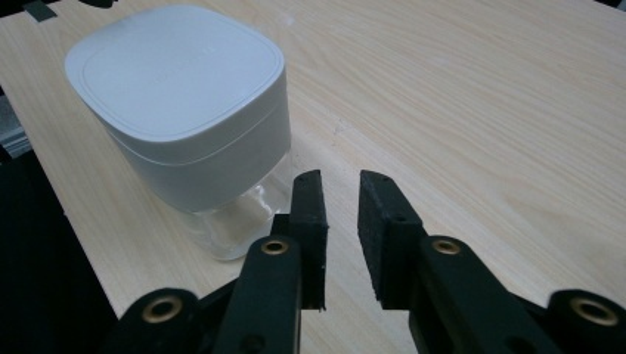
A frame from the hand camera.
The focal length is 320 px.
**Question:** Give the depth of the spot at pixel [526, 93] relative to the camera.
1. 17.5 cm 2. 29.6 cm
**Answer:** 2

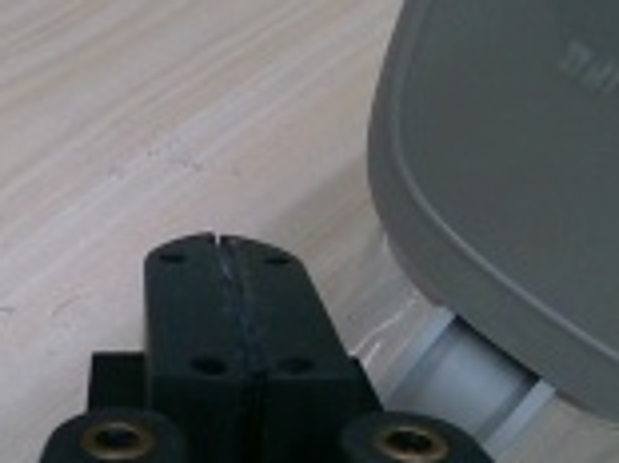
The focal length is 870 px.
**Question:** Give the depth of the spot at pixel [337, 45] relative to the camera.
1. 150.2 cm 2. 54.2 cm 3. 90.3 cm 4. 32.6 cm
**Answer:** 4

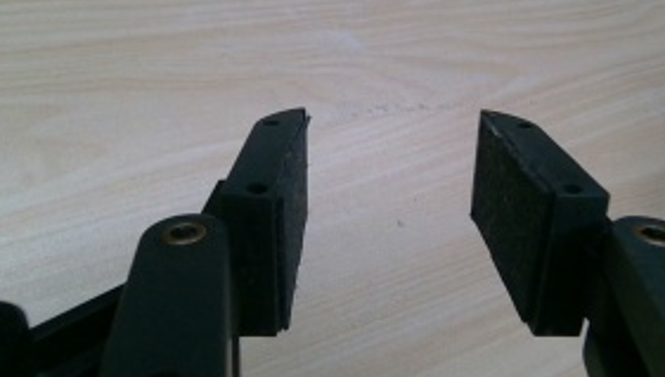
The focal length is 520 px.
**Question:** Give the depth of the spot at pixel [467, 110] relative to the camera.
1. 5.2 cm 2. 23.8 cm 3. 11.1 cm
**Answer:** 2

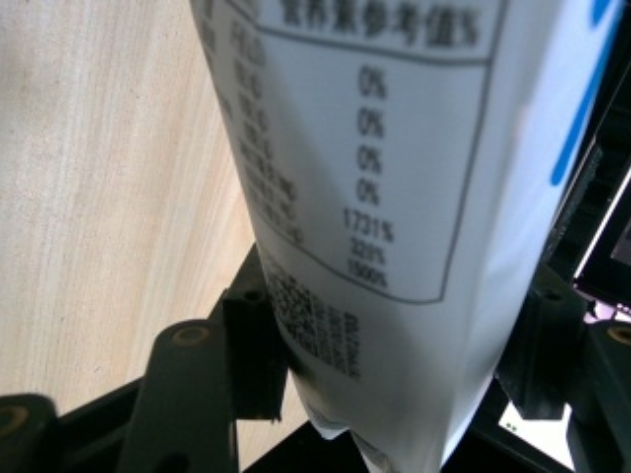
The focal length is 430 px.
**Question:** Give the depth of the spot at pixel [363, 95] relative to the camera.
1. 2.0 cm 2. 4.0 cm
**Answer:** 2

